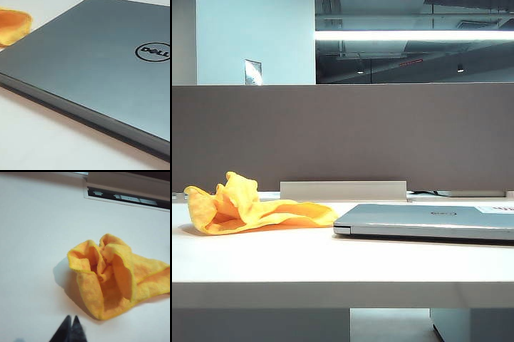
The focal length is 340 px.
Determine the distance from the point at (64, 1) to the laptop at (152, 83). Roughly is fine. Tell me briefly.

Straight line: 12 in.

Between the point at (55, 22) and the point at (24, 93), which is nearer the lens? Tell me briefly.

It's the point at (24, 93).

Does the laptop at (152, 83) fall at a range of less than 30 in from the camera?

yep

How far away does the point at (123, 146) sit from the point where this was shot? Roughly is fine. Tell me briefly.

Around 12 in.

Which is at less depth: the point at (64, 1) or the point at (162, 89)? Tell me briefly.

The point at (162, 89) is closest.

